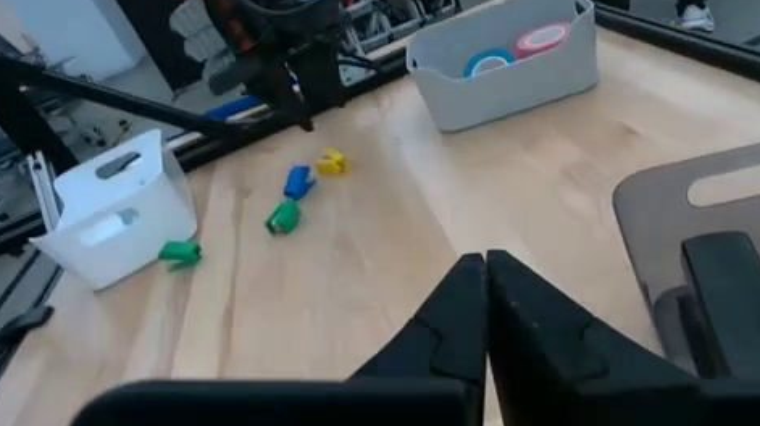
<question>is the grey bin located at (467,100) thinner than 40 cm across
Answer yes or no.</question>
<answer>Yes.</answer>
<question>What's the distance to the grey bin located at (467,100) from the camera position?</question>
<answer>Looks like 53.5 cm.</answer>
